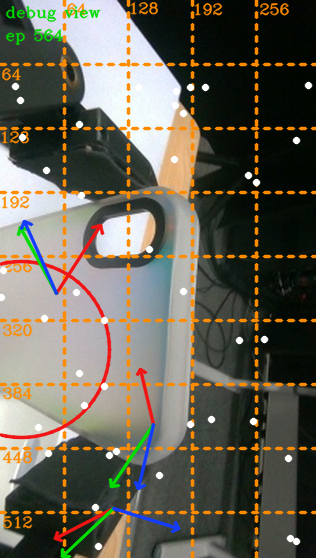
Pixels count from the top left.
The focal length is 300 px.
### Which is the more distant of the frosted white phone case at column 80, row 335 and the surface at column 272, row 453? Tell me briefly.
My answer is the surface at column 272, row 453.

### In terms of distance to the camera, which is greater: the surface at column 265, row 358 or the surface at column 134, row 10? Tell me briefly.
That would be the surface at column 265, row 358.

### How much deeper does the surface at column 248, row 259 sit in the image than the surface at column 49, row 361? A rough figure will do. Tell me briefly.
Roughly 1426 mm farther from the camera.

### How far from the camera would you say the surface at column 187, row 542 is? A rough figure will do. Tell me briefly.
It's about 1251 mm away.

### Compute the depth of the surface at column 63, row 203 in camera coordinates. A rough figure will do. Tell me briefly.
Maybe 348 mm.

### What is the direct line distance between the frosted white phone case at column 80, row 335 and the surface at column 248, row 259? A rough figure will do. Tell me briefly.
That's roughly 1517 mm.

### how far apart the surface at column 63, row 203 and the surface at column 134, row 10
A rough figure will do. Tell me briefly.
Close to 1085 mm.

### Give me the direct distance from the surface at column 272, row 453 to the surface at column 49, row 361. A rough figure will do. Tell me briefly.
Just about 1616 mm.

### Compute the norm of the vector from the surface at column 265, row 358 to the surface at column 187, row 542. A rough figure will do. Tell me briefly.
I'd say 1151 mm.

